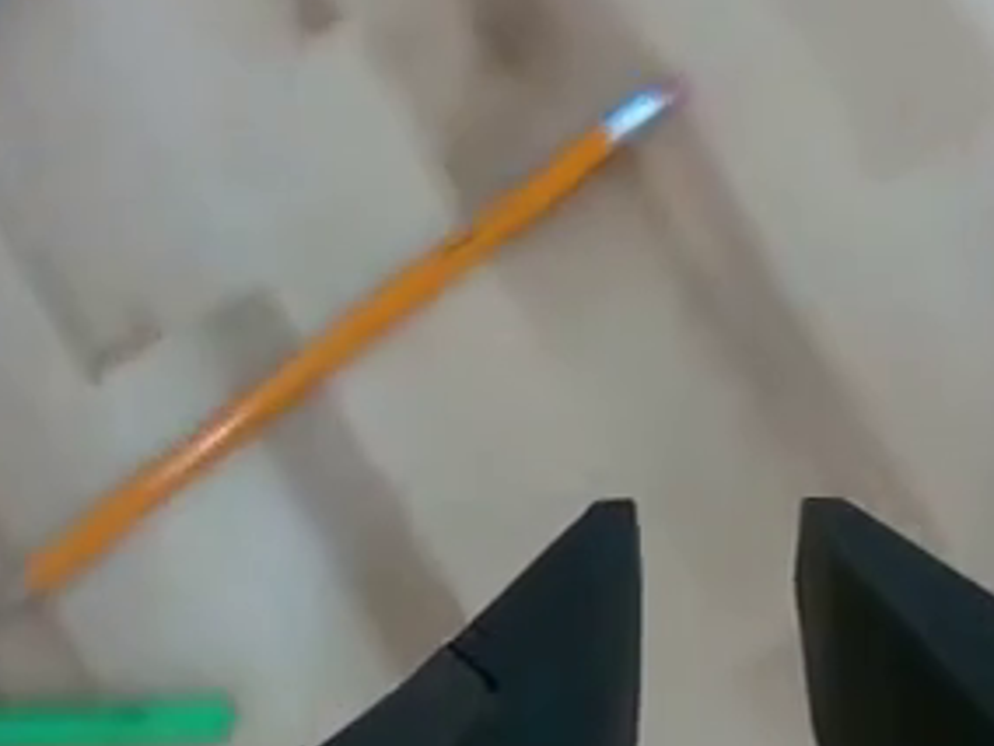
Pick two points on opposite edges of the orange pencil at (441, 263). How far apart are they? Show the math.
True span ≈ 18.2 cm
Opposite edges: (25, 587), (666, 88)
Apparent span = sqrt((666 - 25)^2 + (587 - 88)^2) = 812 px
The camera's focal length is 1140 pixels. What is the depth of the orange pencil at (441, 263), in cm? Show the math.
Distance = focal length * true span / apparent span = 1140 * 18.2 / 812 = 25.6 cm
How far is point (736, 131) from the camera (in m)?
0.278
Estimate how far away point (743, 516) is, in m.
0.268
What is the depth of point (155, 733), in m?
0.240
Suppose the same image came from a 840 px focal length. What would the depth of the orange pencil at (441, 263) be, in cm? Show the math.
Distance = focal length * true span / apparent span = 840 * 18.2 / 812 = 18.8 cm
